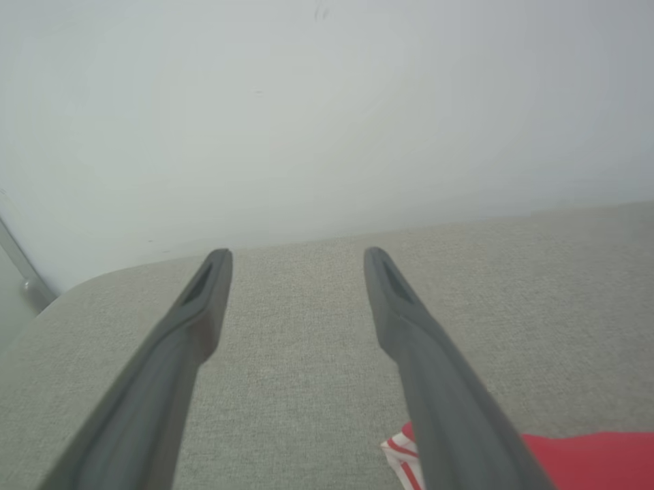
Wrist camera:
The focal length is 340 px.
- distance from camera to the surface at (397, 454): 198 mm
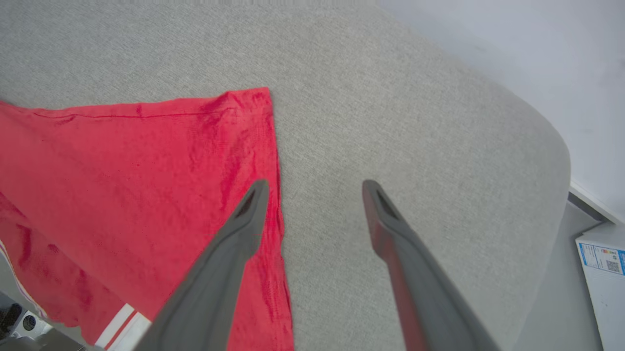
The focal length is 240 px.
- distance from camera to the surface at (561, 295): 631 mm
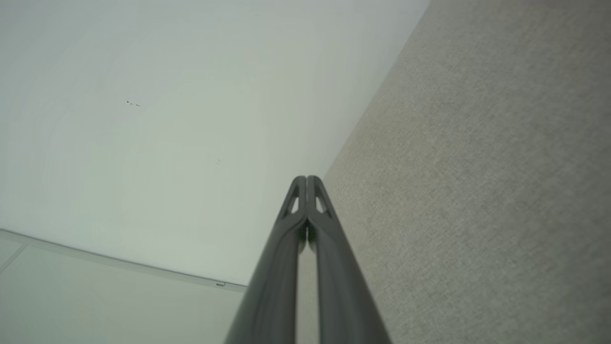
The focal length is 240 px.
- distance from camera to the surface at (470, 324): 141 mm
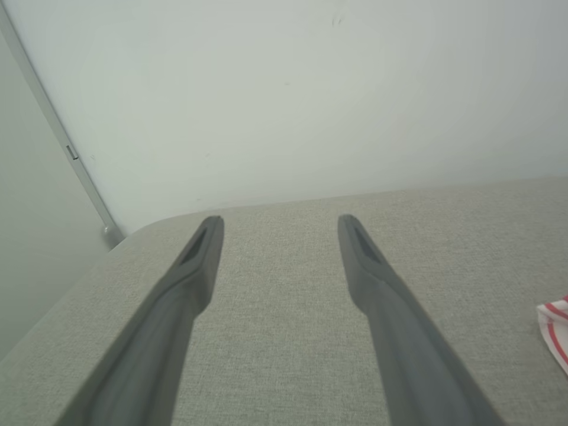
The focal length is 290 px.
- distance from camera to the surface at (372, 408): 183 mm
